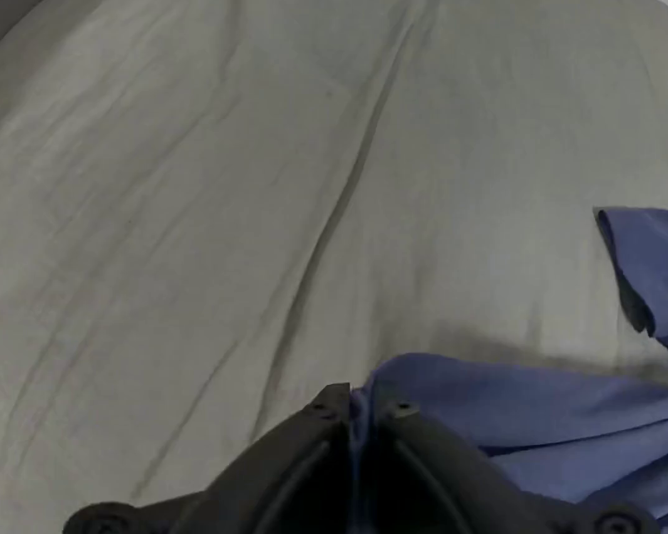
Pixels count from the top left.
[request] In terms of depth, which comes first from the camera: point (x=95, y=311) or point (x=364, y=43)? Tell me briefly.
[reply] Between point (x=364, y=43) and point (x=95, y=311), the nearer to the camera turns out to be point (x=95, y=311).
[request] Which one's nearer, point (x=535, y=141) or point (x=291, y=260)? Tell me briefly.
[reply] Of point (x=535, y=141) and point (x=291, y=260), the lower depth value goes to point (x=291, y=260).
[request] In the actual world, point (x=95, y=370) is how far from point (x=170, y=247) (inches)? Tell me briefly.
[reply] The distance from point (x=95, y=370) to point (x=170, y=247) is 3.1 inches.
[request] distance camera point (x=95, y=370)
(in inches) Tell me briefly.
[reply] Point (x=95, y=370) appears at a camera distance of 6.1 inches.
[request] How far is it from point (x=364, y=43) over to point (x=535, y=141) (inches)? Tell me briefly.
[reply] Point (x=364, y=43) and point (x=535, y=141) sit about 6.0 inches from each other.
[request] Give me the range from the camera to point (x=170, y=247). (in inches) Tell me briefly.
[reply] Point (x=170, y=247) is at a depth of 7.1 inches.
